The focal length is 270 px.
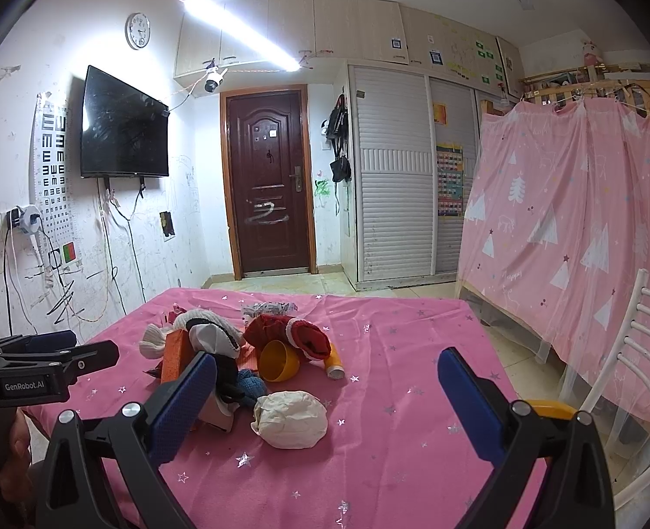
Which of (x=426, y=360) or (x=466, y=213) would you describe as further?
(x=466, y=213)

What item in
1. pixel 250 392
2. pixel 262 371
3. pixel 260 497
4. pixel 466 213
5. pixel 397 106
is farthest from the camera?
pixel 397 106

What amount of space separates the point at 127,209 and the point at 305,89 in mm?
2078

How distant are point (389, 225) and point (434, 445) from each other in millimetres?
2200

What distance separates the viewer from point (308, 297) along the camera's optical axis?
444 millimetres

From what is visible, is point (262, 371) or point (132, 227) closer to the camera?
point (262, 371)

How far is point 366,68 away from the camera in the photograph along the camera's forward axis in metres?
1.83

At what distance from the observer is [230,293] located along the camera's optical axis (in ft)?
1.56

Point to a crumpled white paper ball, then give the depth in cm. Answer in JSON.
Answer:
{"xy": [291, 417], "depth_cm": 16.3}

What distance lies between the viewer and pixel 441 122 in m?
2.08

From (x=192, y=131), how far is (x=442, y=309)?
108.64 inches

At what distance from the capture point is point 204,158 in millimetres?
2392

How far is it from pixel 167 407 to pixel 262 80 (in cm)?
276.5

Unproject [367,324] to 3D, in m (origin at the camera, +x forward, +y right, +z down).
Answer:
(0.356, 0.058, 0.082)

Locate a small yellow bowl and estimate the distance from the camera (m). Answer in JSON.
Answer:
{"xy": [277, 364], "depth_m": 0.253}

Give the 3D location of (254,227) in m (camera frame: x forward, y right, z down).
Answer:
(2.737, -0.745, -0.392)

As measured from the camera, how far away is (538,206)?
111.7cm

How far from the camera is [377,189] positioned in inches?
84.51

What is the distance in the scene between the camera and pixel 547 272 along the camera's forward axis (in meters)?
1.05
